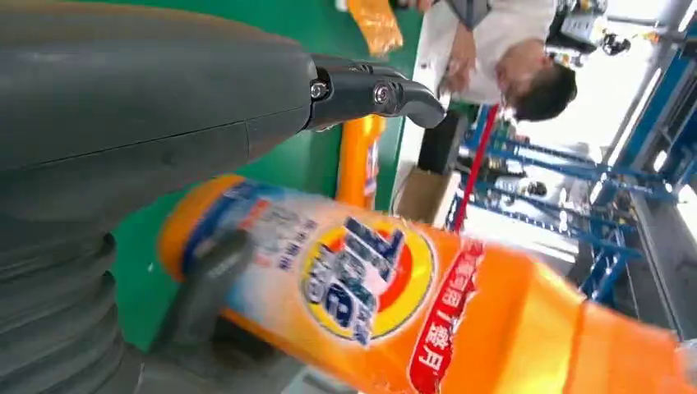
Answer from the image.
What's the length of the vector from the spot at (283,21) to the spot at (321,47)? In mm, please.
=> I get 97 millimetres.
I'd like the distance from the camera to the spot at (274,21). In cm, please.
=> Roughly 40.7 centimetres.
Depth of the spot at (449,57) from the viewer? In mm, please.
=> 1127 millimetres, roughly.
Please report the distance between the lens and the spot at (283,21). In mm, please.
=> 421 millimetres from the camera.
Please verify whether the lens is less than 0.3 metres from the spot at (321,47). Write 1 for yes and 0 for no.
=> 0
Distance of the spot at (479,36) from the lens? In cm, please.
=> Its depth is about 113.5 centimetres.
